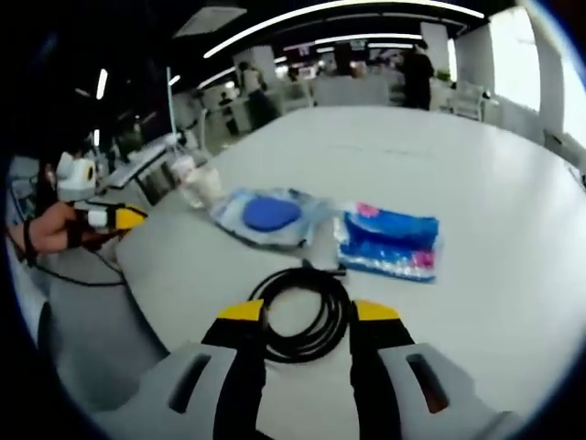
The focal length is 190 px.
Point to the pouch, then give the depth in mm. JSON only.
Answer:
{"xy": [265, 216], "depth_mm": 307}

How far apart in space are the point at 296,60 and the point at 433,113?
3079mm

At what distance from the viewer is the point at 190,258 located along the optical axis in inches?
11.17

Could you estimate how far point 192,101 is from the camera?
3.374 meters

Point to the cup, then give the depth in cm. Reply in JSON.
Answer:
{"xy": [200, 186], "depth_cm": 32.8}

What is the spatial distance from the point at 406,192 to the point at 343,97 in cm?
96.7

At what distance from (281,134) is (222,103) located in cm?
393.5

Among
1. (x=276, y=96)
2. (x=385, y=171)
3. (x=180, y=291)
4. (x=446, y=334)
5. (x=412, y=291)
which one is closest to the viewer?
(x=446, y=334)

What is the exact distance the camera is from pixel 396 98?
2161 mm

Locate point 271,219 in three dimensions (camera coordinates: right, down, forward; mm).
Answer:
(-47, 6, 300)

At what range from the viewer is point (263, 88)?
304.6 centimetres

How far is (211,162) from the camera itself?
637 millimetres

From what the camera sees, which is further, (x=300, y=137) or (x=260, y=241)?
(x=300, y=137)

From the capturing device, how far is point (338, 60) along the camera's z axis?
2419 millimetres

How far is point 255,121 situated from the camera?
3399mm

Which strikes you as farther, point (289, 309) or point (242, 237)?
point (242, 237)

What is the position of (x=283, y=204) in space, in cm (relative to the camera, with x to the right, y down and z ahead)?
(-3.0, -1.8, 32.2)

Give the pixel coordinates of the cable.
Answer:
(303,312)

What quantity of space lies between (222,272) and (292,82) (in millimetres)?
3045

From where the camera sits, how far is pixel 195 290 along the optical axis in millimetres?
235
